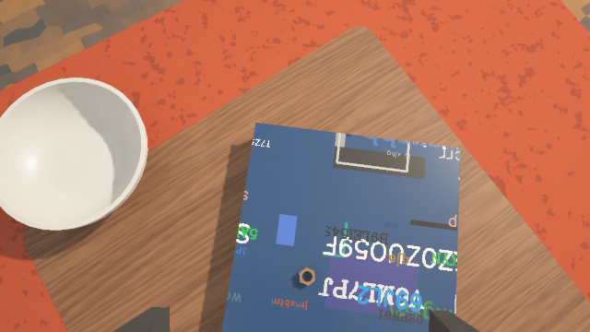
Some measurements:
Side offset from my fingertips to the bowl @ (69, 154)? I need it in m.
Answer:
left 0.167 m
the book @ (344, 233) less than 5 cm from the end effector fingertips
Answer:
no
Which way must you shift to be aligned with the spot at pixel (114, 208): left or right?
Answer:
left
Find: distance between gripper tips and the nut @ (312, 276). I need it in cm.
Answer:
9.9 cm
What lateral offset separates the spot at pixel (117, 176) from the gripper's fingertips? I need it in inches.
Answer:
left 5.1 in
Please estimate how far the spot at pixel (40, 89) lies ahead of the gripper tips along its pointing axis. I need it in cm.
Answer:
12.5 cm
